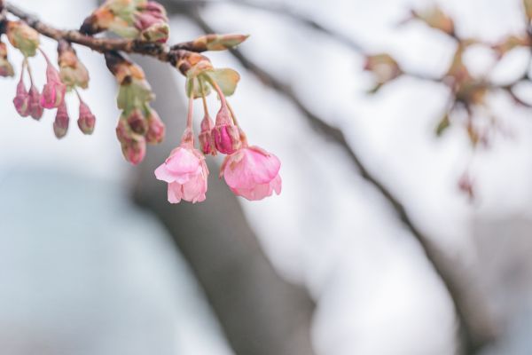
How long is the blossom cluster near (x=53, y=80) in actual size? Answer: My estimate is 45 millimetres.
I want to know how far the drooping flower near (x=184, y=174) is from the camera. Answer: Estimated at 312 millimetres.
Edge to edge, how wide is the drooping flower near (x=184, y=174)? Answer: The drooping flower near (x=184, y=174): about 17 millimetres.
